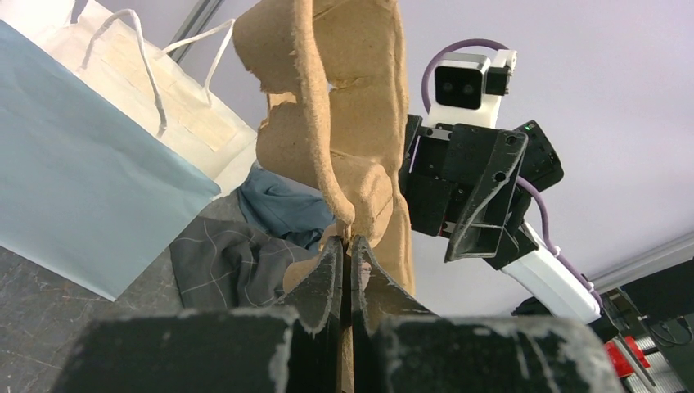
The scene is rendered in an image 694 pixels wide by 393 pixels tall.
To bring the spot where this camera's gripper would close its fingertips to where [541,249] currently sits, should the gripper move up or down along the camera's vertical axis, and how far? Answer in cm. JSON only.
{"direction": "down", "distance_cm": 4.4}

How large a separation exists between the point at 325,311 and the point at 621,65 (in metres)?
0.82

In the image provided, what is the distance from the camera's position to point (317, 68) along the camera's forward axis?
0.375 ft

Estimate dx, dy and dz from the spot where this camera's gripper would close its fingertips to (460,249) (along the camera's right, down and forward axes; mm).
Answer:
(76, 17, 94)

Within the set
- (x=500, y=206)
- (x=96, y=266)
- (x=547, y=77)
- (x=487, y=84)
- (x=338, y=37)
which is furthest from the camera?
(x=547, y=77)

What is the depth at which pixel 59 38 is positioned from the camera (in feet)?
1.09

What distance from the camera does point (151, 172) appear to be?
333 millimetres

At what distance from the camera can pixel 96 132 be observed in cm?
31.0

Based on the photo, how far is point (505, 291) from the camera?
0.89m

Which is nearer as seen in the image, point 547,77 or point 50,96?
point 50,96

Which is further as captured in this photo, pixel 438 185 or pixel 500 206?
pixel 438 185

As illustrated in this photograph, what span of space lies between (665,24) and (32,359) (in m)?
1.03

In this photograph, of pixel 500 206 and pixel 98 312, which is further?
pixel 98 312

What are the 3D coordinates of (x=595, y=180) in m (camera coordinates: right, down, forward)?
(0.521, -0.037, 0.753)

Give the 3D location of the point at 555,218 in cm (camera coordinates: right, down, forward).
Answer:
(46.3, 4.7, 80.4)

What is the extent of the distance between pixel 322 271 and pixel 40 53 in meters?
0.32

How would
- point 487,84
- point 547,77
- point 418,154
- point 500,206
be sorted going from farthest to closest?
point 547,77, point 418,154, point 487,84, point 500,206

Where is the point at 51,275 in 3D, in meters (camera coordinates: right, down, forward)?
(-0.365, 0.094, 0.425)

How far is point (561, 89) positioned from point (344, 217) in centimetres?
73.2

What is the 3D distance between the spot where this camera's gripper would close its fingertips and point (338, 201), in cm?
2.9

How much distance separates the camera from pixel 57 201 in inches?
14.19

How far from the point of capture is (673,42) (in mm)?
625

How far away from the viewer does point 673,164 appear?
2.332 ft

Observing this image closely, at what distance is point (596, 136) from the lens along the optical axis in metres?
0.72

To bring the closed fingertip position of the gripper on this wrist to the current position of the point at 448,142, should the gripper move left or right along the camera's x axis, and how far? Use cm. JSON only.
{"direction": "right", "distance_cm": 8.8}

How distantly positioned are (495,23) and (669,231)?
0.59 meters

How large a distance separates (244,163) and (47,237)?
23.4 cm
